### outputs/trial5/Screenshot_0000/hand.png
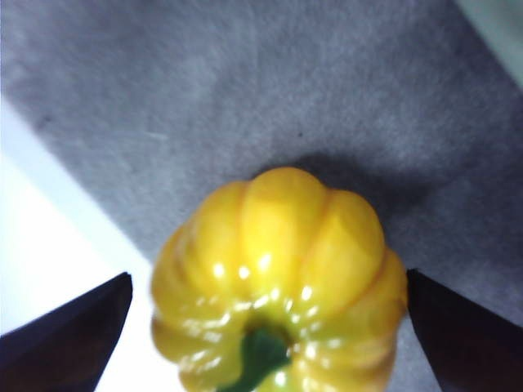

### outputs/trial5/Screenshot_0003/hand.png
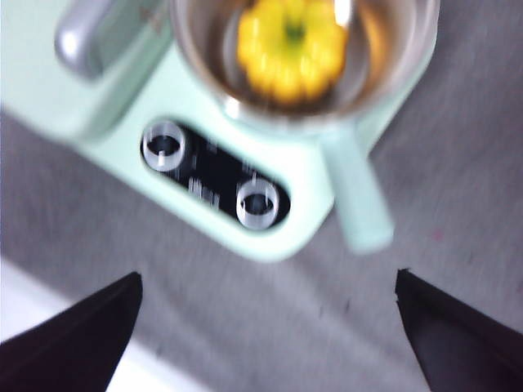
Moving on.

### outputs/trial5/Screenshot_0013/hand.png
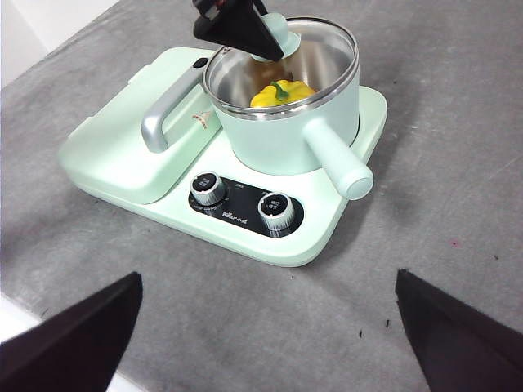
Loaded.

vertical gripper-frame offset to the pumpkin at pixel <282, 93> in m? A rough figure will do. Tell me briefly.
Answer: Target offset 0.03 m up.
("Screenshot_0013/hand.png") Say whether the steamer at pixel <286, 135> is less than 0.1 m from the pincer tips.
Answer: No
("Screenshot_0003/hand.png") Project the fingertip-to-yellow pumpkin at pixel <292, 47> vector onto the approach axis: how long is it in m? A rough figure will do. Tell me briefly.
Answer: Approx. 0.16 m.
